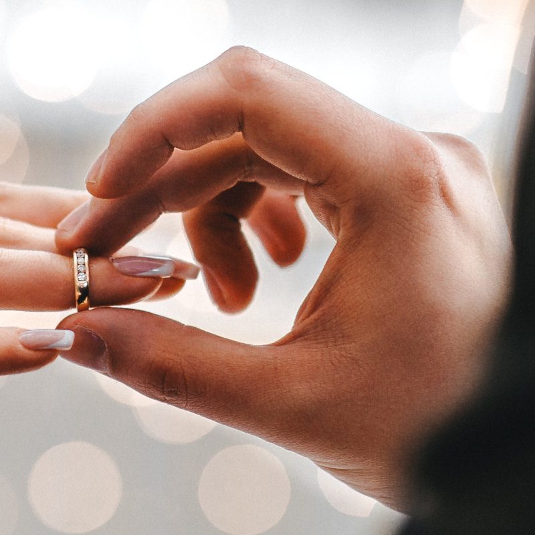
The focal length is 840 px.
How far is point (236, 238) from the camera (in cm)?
32.0
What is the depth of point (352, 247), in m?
0.23
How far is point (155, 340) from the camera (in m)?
0.23
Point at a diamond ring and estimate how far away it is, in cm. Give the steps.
Position in the image: (81, 278)
Opposite edges: (79, 247), (81, 310)
Apparent size = √((81 − 79)² + (310 − 247)²) = 63 px
True size ≈ 1.9 cm
Distance from the camera = focal length × true size / apparent size = 840 × 1.9 / 63 = 25.3 cm
